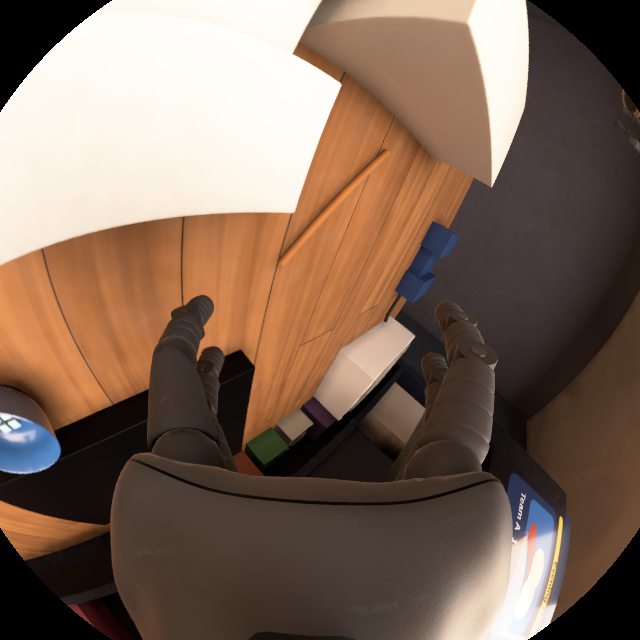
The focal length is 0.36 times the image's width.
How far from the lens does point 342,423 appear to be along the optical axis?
1.116 meters

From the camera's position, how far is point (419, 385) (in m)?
1.207

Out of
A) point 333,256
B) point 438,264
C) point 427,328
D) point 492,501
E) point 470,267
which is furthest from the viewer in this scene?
point 427,328

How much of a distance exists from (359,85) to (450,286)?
93.20 inches

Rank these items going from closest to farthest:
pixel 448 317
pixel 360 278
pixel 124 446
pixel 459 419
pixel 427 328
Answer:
1. pixel 459 419
2. pixel 448 317
3. pixel 124 446
4. pixel 360 278
5. pixel 427 328

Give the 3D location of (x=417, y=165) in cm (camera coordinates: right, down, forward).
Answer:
(18.6, -29.5, 34.2)

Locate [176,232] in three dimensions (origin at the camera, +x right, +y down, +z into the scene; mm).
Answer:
(-117, -71, 152)

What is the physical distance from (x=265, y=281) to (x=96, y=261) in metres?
0.195

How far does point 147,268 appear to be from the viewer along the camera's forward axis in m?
0.150

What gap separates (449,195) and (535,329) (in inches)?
80.65

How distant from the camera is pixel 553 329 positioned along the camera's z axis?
1.430 meters

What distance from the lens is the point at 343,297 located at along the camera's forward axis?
49.0 cm

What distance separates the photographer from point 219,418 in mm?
332

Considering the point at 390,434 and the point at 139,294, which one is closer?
the point at 139,294

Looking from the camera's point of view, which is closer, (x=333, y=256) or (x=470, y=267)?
(x=333, y=256)

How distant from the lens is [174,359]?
0.064 metres

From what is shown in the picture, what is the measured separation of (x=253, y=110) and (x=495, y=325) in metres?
2.578

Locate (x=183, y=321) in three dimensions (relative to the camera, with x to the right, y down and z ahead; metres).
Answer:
(-0.062, 0.001, 0.091)

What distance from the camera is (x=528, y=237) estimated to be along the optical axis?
1.413m

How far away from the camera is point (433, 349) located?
217.6 centimetres

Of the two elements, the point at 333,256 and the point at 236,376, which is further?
the point at 333,256

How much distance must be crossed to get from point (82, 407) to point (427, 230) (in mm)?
875

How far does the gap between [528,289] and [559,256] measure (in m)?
0.485
